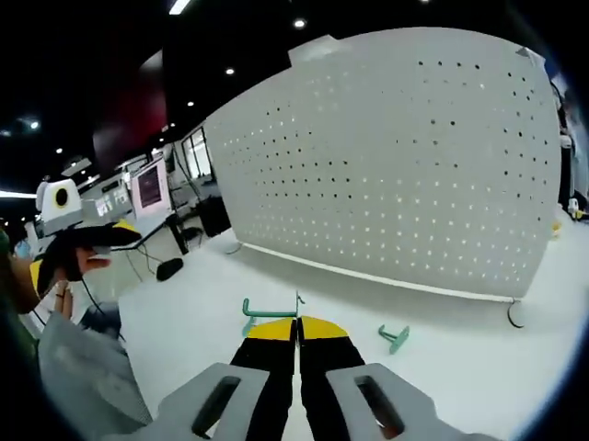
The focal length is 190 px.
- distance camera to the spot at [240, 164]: 40.5 cm
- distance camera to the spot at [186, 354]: 23.1 cm
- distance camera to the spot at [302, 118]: 26.8 cm
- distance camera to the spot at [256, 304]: 32.9 cm
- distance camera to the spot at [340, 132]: 24.5 cm
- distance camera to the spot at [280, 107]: 27.8 cm
